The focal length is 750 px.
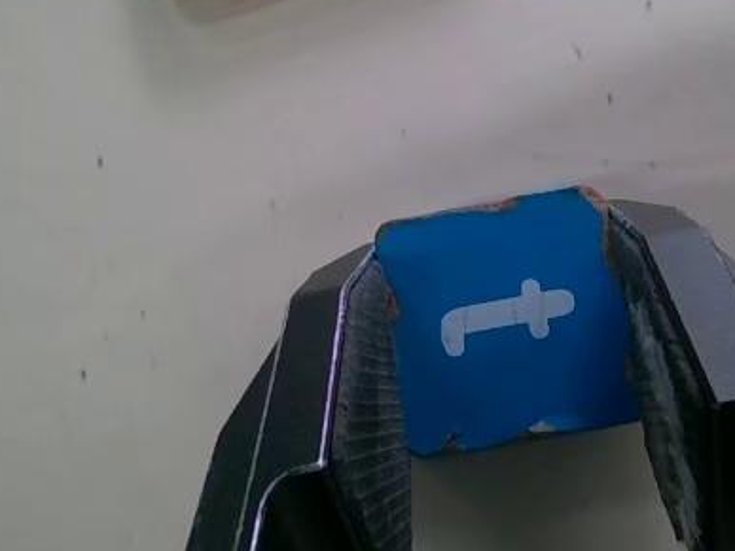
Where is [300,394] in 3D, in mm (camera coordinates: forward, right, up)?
(71, -6, -11)

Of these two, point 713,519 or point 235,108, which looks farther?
point 235,108

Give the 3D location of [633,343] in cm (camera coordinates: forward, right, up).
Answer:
(8.5, 3.1, -0.8)

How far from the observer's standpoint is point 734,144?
11.0cm

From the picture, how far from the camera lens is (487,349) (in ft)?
0.311

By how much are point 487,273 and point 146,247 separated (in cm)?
5.7

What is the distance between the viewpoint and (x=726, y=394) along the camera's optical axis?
6.0cm

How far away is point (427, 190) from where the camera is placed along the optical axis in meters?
0.117

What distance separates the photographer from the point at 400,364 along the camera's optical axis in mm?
97

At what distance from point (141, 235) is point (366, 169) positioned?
38mm

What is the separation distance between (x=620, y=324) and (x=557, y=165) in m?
0.033

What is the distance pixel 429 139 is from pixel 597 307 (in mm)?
41

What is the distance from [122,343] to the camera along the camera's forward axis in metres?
0.120

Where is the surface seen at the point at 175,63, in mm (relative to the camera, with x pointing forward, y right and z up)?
(129, -33, 37)

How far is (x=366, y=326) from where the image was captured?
87 mm

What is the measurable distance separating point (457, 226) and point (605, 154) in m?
0.031

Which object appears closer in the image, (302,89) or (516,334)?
(516,334)

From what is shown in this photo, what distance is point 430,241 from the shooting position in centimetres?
10.0

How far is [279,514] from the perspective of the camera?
0.212 ft

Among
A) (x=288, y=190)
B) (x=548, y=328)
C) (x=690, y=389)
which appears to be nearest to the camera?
(x=690, y=389)

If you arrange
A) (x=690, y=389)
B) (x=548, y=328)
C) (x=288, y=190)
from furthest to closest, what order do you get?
1. (x=288, y=190)
2. (x=548, y=328)
3. (x=690, y=389)

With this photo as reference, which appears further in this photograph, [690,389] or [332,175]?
[332,175]
